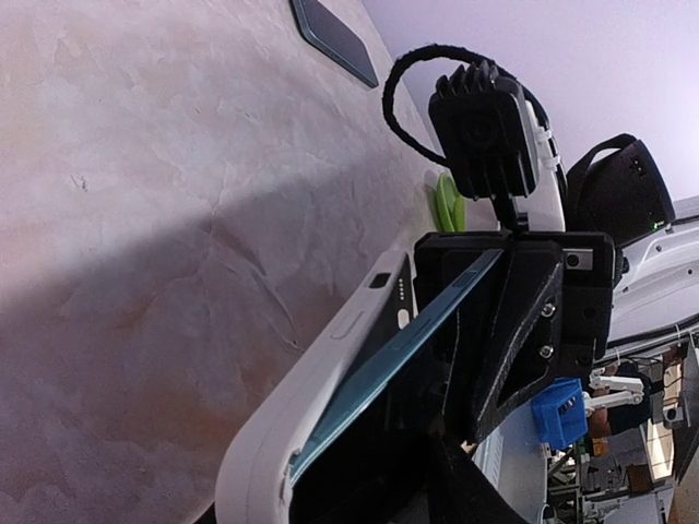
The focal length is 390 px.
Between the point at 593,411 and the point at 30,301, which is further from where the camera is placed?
the point at 593,411

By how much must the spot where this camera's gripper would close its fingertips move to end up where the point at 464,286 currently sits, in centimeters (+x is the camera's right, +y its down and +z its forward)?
(3.4, -4.3, 2.0)

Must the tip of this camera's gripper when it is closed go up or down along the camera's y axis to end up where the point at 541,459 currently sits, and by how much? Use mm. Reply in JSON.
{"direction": "down", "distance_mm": 387}

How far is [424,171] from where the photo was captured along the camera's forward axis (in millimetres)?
475

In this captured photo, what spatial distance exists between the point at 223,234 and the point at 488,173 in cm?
11.2

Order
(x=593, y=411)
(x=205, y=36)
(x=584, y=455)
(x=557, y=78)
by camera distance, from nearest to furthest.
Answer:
(x=205, y=36), (x=557, y=78), (x=593, y=411), (x=584, y=455)

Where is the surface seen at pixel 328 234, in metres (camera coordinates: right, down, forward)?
(-0.013, -0.017, 0.231)

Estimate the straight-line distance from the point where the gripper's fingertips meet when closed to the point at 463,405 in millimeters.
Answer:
39

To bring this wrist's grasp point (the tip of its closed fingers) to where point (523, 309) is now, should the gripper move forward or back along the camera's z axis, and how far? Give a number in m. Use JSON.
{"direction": "forward", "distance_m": 0.035}

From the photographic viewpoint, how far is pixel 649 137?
0.504 meters

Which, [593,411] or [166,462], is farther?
[593,411]

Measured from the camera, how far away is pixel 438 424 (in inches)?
3.92

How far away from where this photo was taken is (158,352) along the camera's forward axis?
0.378 feet

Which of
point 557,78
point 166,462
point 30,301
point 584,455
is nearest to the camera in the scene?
point 30,301

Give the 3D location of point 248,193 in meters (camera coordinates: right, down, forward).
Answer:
(-0.049, -0.033, 0.178)

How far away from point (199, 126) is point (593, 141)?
639 mm

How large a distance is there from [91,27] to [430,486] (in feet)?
0.664

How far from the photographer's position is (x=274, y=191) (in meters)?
0.197

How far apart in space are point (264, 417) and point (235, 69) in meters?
0.198

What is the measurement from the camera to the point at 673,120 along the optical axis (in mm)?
472

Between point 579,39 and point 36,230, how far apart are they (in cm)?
71.8

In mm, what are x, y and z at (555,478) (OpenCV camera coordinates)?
(2042, 2155, 3058)

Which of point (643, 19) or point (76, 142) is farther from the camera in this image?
point (643, 19)

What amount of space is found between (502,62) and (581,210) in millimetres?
482

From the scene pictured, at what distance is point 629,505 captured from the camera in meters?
2.333

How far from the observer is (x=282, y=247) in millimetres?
190

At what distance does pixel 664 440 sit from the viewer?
274.6 cm
